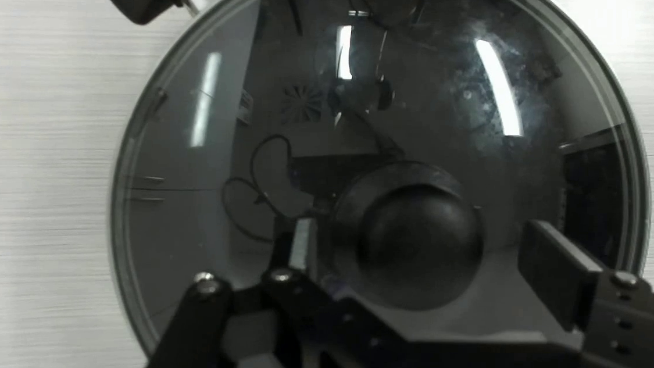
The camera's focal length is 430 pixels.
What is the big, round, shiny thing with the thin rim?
It is a glass lid for a pot or pan.
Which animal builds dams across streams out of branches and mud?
Beavers build dams out of branches and mud.
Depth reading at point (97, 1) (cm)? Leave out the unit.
28.6
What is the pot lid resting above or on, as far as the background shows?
A pale, streaky surface.
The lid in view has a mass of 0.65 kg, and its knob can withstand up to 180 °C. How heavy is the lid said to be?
0.65 kg
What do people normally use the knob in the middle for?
It is used to grip and lift the lid.
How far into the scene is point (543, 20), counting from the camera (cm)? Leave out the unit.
19.1
